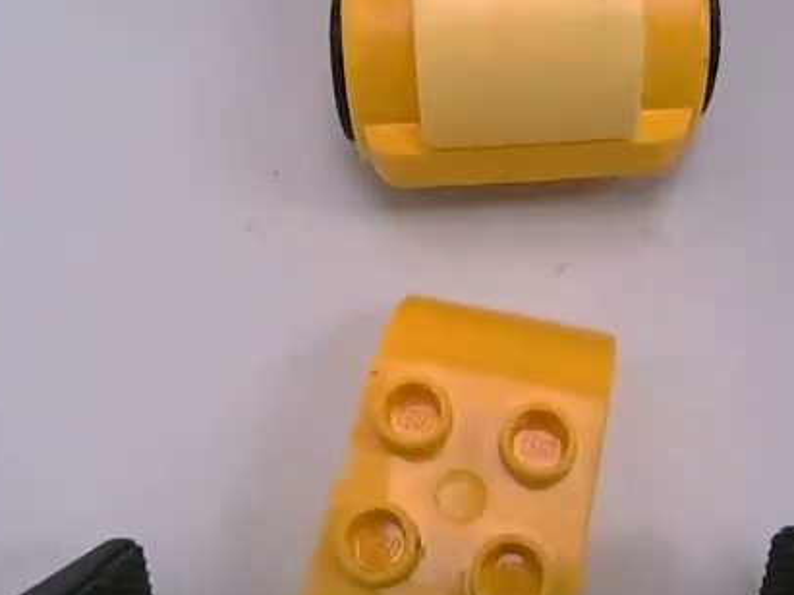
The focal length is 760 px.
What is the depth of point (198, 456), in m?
0.119
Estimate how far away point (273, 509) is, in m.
0.115
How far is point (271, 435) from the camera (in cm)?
12.0
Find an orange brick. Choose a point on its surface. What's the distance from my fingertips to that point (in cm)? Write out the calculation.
Where the fingertips would meet: at (457, 574), depth ≈ 9.5 cm
Orange brick: at (456, 495), depth ≈ 9.3 cm
Ahead = object depth - fingertip depth = 9.3 - 9.5 = -0.2 cm
Right of the fingertips ≈ 0.0 cm
Down from the fingertips ≈ -1.0 cm
Straight-line distance = sqrt(ahead^2 + right^2 + down^2) = sqrt((-0.2)^2 + 0.0^2 + (-1.0)^2) = 1.0 cm
